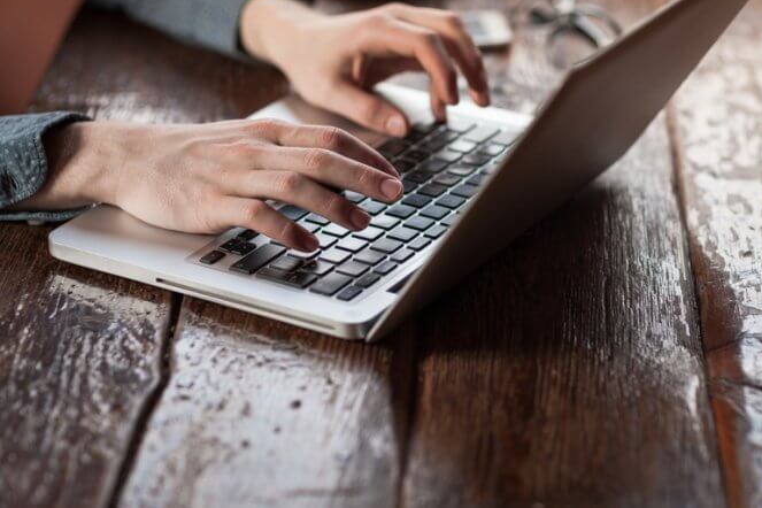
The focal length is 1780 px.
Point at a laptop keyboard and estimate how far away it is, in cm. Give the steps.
Location: (391, 226)
Endpoints: (209, 266), (517, 135)
Span in pixels = sqrt((517 - 209)^2 + (266 - 135)^2) = 335 px
Actual span ≈ 17.0 cm
Depth = focal length * actual span / span in pixels = 1780 * 17.0 / 335 = 90.3 cm
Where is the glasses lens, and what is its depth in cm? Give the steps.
Location: (579, 38)
Endpoints: (547, 54), (614, 21)
Span in pixels = sqrt((614 - 547)^2 + (54 - 21)^2) = 75 px
Actual span ≈ 5.0 cm
Depth = focal length * actual span / span in pixels = 1780 * 5.0 / 75 = 118.7 cm
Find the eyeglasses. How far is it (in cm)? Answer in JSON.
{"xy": [566, 22], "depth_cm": 119.4}
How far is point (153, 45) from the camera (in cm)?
117.1
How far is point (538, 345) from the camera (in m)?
0.857
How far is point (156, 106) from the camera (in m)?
1.078
